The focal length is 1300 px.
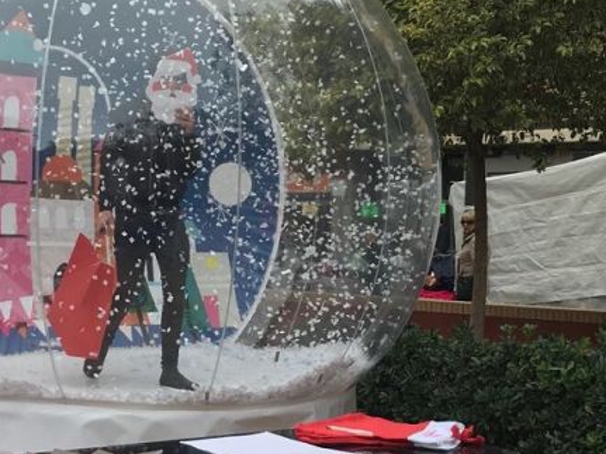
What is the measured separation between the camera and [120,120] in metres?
4.89

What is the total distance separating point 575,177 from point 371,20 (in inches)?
329

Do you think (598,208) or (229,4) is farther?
(598,208)

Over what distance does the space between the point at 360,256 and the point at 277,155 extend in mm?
598

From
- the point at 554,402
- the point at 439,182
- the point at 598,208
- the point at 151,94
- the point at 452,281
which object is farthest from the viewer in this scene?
the point at 452,281

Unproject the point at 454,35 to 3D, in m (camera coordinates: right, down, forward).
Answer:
(1.12, -1.41, 9.66)

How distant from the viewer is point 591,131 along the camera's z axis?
11124 millimetres

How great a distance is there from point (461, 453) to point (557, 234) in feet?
34.9

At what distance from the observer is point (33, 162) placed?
16.0 ft

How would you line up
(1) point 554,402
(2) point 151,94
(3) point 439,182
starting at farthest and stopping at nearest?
(1) point 554,402 → (3) point 439,182 → (2) point 151,94

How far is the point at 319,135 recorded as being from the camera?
5260mm

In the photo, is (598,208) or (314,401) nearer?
(314,401)

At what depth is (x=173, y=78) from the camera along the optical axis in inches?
197

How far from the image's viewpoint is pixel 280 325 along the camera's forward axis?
17.6 feet

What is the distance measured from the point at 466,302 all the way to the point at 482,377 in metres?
5.74

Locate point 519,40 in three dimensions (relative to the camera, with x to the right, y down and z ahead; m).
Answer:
(1.61, -1.39, 9.71)

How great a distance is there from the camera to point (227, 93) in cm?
508

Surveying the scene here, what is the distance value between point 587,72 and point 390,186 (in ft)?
16.8

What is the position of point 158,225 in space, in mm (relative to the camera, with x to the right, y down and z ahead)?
(-555, -5, 4955)

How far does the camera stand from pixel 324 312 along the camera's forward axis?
17.9 ft

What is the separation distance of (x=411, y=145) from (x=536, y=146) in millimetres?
6215

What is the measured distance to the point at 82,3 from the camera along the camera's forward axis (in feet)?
16.6

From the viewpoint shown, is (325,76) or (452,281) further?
(452,281)
